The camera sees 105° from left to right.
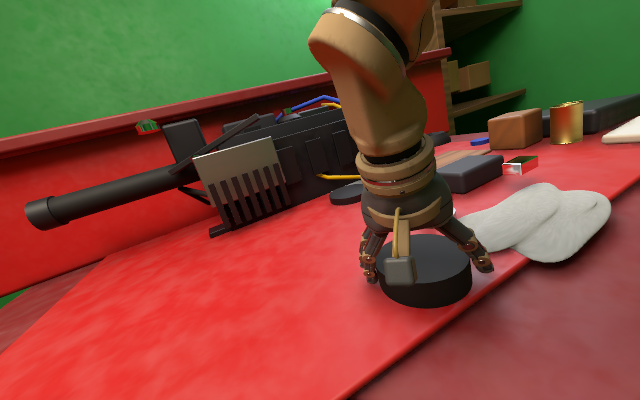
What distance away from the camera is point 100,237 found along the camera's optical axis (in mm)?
772

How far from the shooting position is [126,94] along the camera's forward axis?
1.471 metres

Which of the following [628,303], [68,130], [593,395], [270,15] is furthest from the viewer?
[270,15]

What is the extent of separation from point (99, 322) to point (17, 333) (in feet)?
0.776

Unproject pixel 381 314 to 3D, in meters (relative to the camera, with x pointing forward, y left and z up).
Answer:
(0.251, -0.063, -0.117)

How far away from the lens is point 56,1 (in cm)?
129.9

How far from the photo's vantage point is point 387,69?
13.1 centimetres

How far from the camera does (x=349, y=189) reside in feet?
2.168

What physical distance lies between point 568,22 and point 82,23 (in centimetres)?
294.8

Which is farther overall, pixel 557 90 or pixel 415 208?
pixel 557 90

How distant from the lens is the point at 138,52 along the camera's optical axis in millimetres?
1466

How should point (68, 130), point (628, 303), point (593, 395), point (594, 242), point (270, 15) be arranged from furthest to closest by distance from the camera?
1. point (270, 15)
2. point (68, 130)
3. point (594, 242)
4. point (628, 303)
5. point (593, 395)

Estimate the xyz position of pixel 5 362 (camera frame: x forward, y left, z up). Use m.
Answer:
(0.359, 0.460, -0.238)

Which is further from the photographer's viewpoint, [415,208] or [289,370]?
[289,370]

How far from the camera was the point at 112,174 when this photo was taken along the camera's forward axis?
2.497ft

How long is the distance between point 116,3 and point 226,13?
59.6 centimetres

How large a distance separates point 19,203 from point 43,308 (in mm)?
353

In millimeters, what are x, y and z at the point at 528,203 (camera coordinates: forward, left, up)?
(344, -293, -5)

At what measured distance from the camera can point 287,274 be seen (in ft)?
1.230

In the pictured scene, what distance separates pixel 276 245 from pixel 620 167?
0.608m

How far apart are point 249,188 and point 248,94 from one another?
1.272 ft

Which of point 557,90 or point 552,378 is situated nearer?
point 552,378

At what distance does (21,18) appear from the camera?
4.125 feet
